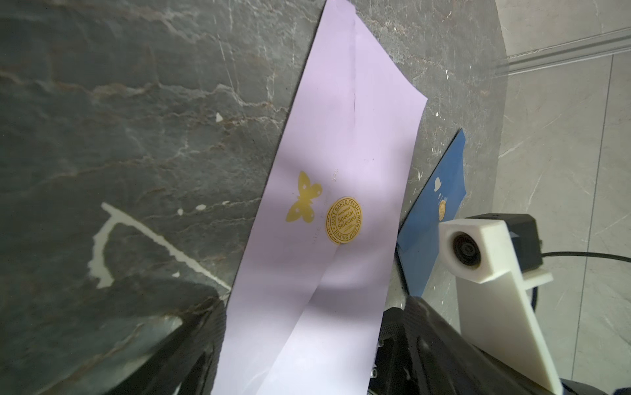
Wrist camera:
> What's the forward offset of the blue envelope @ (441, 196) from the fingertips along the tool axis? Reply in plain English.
For the fingertips to be even with the blue envelope @ (441, 196), the arm must advance 184 mm.
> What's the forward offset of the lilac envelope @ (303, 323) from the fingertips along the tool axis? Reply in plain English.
For the fingertips to be even with the lilac envelope @ (303, 323), the arm must advance 22 mm.
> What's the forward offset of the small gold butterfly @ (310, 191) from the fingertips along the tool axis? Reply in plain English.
For the fingertips to be even with the small gold butterfly @ (310, 191), the arm must advance 50 mm.
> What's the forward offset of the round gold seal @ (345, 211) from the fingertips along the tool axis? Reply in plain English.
For the fingertips to be even with the round gold seal @ (345, 211), the arm must advance 66 mm.
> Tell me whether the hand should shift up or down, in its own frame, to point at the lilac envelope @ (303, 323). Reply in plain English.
For pointing at the lilac envelope @ (303, 323), the required vertical shift in gripper coordinates is down.
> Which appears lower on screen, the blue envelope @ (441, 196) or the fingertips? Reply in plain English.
In the picture, the fingertips appear lower than the blue envelope @ (441, 196).
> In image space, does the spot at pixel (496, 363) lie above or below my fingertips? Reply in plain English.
The spot at pixel (496, 363) appears below the fingertips in the image.
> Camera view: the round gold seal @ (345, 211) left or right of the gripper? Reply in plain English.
For alignment with the round gold seal @ (345, 211), the direction of travel is right.
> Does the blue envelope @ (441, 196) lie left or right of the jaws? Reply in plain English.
To grasp the blue envelope @ (441, 196), the jaws have to slide right.
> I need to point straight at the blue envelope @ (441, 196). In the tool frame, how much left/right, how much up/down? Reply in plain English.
The alignment correction needed for the blue envelope @ (441, 196) in the gripper's own frame is 161 mm right and 47 mm down.
